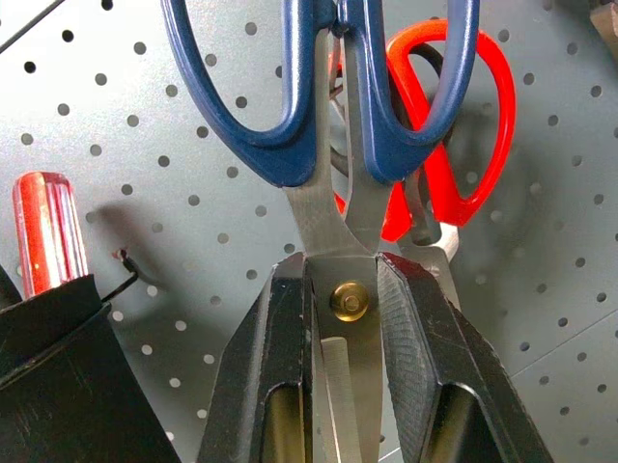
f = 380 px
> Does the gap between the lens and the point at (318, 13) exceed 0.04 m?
Yes
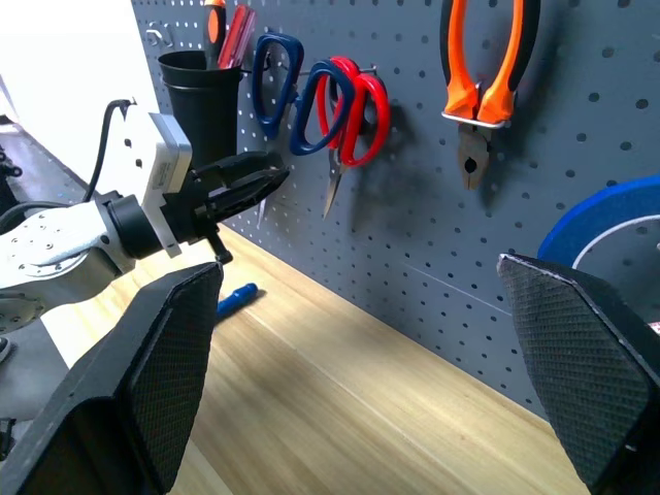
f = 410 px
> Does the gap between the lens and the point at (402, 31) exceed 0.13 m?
Yes
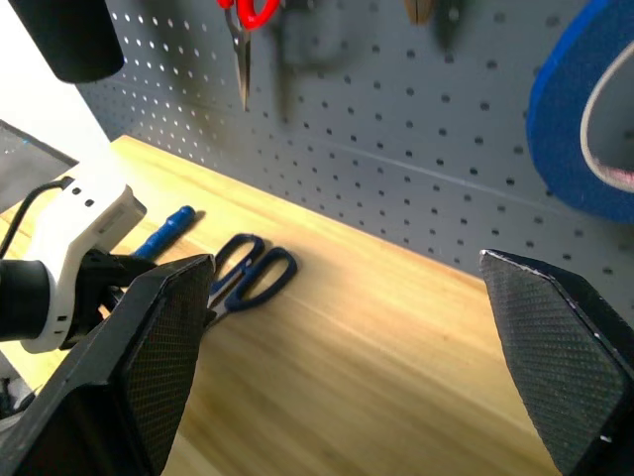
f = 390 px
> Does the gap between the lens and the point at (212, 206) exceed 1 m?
No
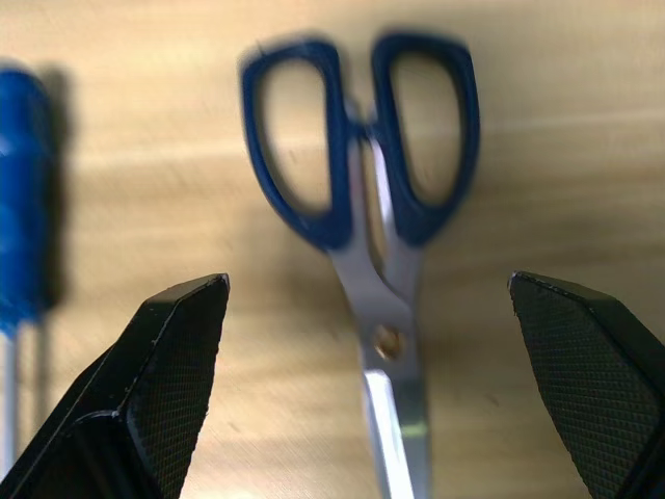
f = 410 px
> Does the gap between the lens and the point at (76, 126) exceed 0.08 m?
Yes
